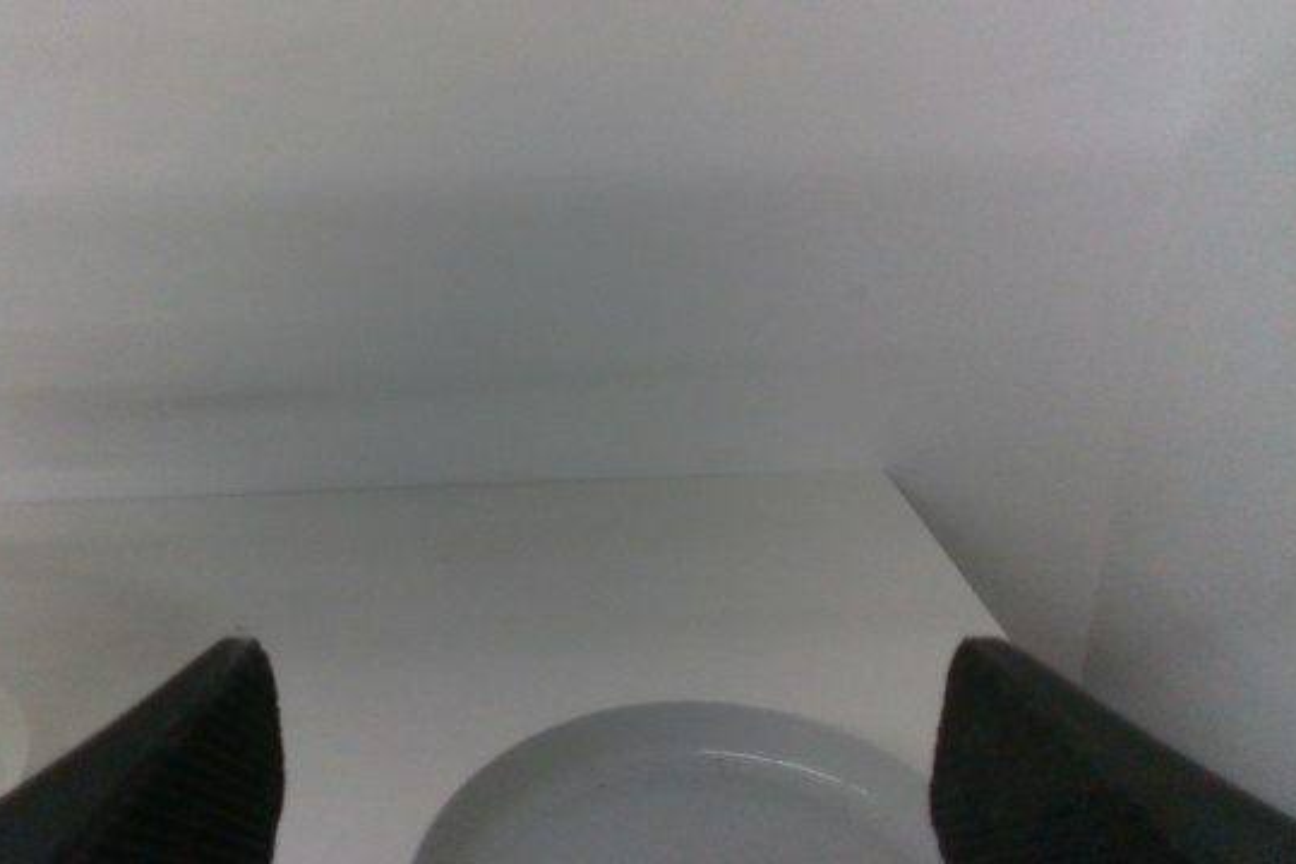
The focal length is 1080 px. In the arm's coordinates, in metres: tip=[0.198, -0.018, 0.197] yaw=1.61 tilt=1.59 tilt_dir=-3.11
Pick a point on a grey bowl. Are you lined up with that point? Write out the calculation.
Grey bowl: pixel (685, 793)
Going straight down, the gripper lands: below the image
Error right in the image ≈ 0.036 m
Error up in the image ≈ 0.226 m
Image right, in the arm's axes = (cos(yaw), sin(yaw)) = (cos(1.61), sin(1.61)) = (-0.039, 0.999)
Image up, in the arm's axes = (-sin(yaw), cos(yaw)) = (-0.999, -0.039)
Move = error right · image right + error up · image up = 0.036 · (-0.039, 0.999) + 0.226 · (-0.999, -0.039) = (-0.227, 0.027) m
Goal = tip + move = (0.198, -0.018) + (-0.227, 0.027) = (-0.029, 0.009) m
Distance to move = √((-0.227)² + 0.027²) = 0.229 m
Lined up (within 0.02 m)? 0.229 ≥ 0.02, so no
